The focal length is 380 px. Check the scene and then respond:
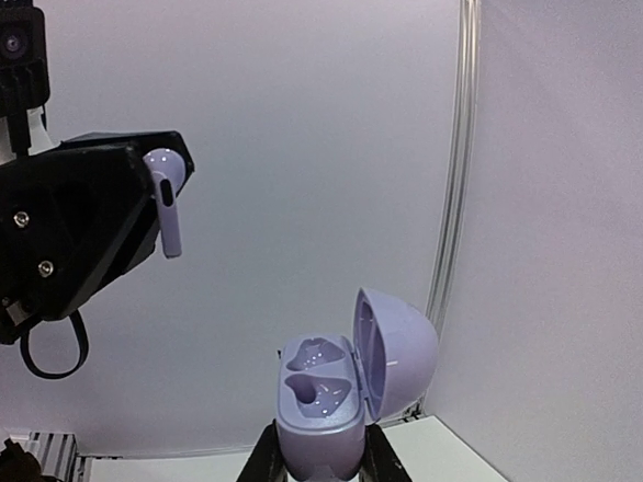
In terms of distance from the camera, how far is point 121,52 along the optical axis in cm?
44.7

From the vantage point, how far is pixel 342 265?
65.8cm

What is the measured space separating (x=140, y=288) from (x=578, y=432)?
71.8 cm

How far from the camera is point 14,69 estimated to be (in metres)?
0.11

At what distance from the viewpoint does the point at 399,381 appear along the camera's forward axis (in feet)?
0.22

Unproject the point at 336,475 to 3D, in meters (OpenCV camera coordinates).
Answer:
(0.003, 0.050, 0.069)

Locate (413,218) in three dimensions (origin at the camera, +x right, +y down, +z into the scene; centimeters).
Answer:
(17.4, -4.3, 69.7)

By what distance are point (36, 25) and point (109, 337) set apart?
20.77 inches

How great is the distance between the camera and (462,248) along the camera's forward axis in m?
0.71

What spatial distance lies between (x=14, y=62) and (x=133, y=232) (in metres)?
0.10

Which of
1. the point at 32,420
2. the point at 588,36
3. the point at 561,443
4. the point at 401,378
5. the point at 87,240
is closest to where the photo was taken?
the point at 401,378

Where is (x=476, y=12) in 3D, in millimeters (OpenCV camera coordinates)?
(321, -473, 629)

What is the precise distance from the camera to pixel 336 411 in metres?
0.07

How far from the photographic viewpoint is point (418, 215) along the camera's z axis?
700 mm

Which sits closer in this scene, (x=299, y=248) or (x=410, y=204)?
(x=299, y=248)

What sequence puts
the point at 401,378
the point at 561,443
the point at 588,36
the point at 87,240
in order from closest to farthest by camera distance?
the point at 401,378 → the point at 87,240 → the point at 588,36 → the point at 561,443

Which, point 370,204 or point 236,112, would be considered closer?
point 236,112

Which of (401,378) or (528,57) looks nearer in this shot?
(401,378)

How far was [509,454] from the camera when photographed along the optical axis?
543 mm

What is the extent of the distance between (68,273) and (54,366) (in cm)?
56.3

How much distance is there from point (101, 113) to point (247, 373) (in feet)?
1.62

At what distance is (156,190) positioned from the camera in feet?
0.33

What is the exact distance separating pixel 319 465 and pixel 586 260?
1.810 feet
